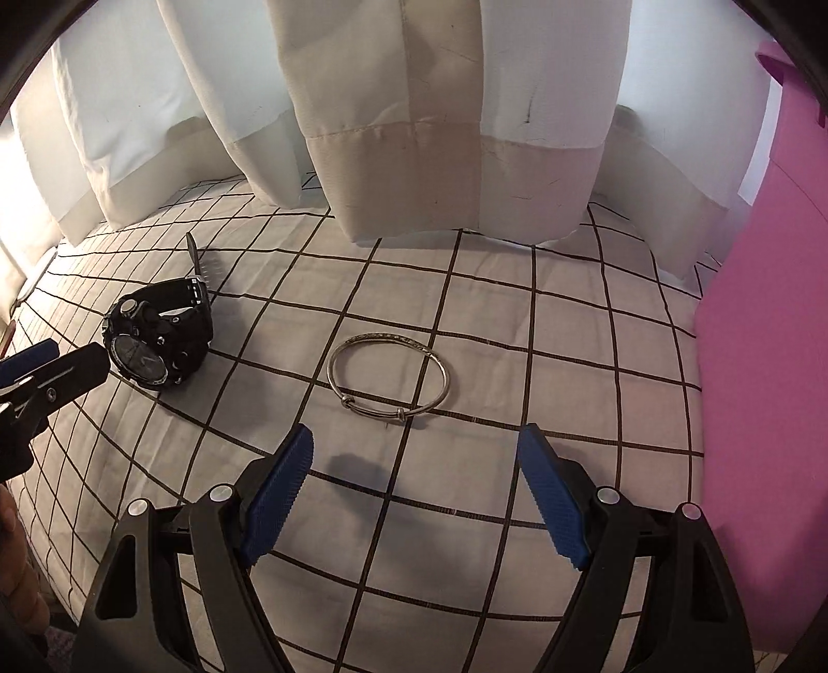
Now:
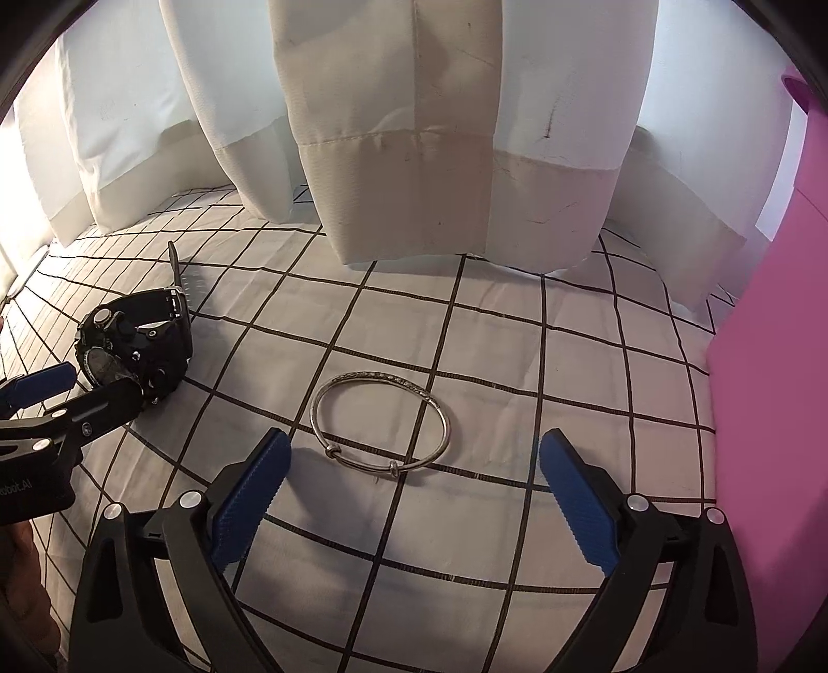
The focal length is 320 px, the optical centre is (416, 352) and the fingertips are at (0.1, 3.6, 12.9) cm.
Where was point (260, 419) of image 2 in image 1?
[282, 380]
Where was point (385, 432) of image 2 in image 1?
[393, 383]
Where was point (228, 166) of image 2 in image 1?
[240, 159]
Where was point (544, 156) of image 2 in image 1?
[526, 139]
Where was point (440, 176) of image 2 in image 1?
[434, 161]
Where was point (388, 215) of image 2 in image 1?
[390, 197]
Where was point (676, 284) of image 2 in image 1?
[663, 253]
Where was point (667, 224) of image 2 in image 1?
[653, 197]
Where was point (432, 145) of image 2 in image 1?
[425, 134]
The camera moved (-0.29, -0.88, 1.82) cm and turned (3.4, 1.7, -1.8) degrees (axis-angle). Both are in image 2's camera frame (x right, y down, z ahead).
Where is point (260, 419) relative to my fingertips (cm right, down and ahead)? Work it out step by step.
Match in image 1: (282, 380)
Lens distortion: too large to triangulate
Estimated depth ≈ 11.9 cm
Right of the camera ≈ -6.4 cm
Down from the camera ≈ 2.8 cm
Offset = (right, down, depth) - fingertips = (-6.4, 2.8, 11.9) - (0.1, 3.6, 12.9) = (-6.5, -0.8, -1.0) cm
Between the fingers? no
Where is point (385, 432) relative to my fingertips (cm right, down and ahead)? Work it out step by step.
Match in image 1: (393, 383)
Lens distortion: too large to triangulate
Estimated depth ≈ 11.8 cm
Right of the camera = (x - centre x) * depth / focal length = (385 - 416) * 11.8 / 320 = -1.1 cm
Down from the camera = (y - centre y) * depth / focal length = (432 - 352) * 11.8 / 320 = 3.0 cm
Offset = (right, down, depth) - fingertips = (-1.1, 3.0, 11.8) - (0.1, 3.6, 12.9) = (-1.2, -0.6, -1.1) cm
Between the fingers? yes
